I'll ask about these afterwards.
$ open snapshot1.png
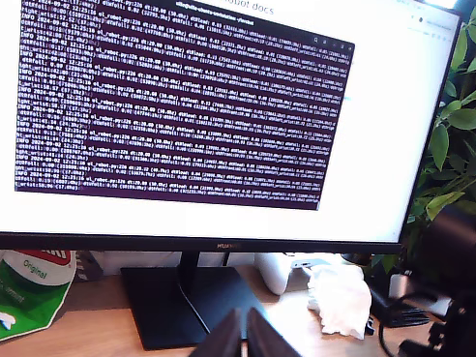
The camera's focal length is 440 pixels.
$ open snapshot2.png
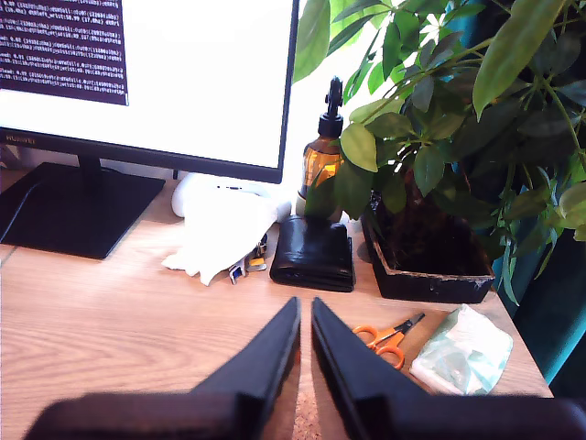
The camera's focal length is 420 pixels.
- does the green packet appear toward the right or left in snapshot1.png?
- left
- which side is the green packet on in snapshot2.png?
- right
